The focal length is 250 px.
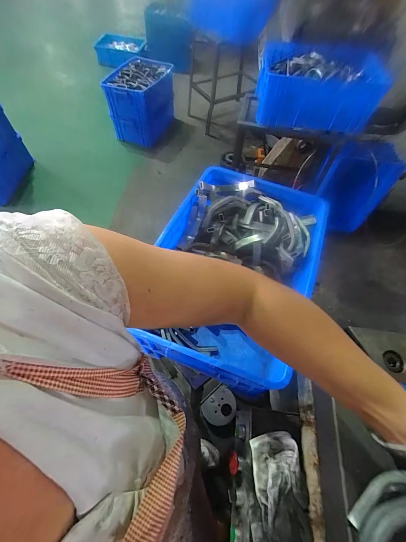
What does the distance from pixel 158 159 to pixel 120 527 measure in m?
2.216

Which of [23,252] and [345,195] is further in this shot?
[345,195]

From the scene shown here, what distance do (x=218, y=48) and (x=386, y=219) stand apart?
177.0 cm

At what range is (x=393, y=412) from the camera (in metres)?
0.231

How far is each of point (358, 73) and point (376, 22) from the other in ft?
0.870

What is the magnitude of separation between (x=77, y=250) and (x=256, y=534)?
0.510 m

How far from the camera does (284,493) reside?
41.9cm

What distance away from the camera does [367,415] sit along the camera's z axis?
24.9cm

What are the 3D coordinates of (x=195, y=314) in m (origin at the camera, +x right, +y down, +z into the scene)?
(-0.007, 0.041, 0.241)

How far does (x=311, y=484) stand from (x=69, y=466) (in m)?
0.409

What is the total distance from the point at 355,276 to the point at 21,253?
1.683 metres

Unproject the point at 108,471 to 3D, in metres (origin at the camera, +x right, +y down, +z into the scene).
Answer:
(-0.068, 0.143, 0.180)

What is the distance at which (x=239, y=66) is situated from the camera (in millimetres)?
2030

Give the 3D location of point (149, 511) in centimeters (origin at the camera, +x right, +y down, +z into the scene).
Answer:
(-4.1, 18.6, 19.4)

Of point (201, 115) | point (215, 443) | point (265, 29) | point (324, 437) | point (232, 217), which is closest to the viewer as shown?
point (324, 437)

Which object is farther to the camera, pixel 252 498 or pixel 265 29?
pixel 265 29

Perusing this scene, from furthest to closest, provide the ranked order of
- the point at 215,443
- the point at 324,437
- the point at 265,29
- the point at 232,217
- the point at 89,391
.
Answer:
1. the point at 265,29
2. the point at 215,443
3. the point at 232,217
4. the point at 324,437
5. the point at 89,391

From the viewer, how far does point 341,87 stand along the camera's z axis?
1057mm

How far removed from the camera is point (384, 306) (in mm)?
1507

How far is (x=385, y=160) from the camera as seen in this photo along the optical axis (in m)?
1.297

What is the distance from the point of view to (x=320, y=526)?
360 millimetres

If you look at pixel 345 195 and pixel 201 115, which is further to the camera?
pixel 201 115

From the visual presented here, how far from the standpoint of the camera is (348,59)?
1157mm
